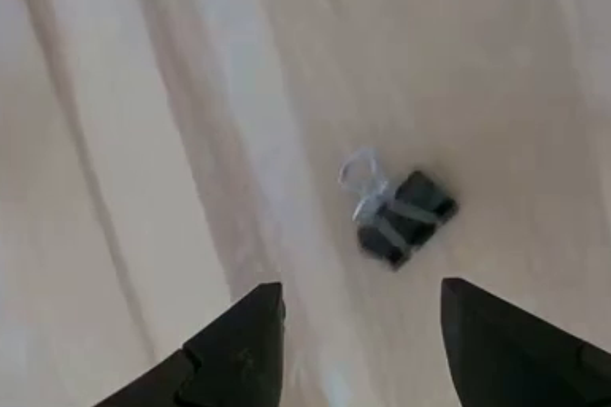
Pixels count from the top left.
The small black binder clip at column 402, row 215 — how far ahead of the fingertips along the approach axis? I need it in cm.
6.9 centimeters.

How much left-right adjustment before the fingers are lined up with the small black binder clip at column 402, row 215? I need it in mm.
Right: 21 millimeters.

